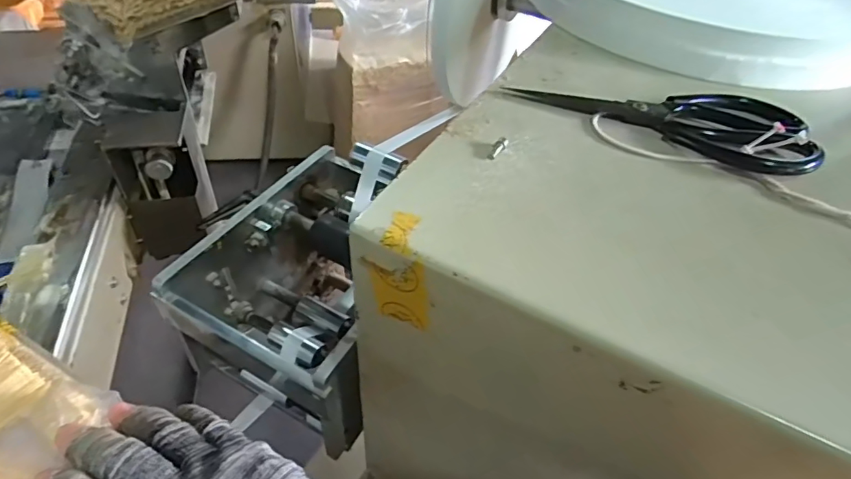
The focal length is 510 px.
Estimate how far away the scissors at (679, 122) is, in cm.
43.1
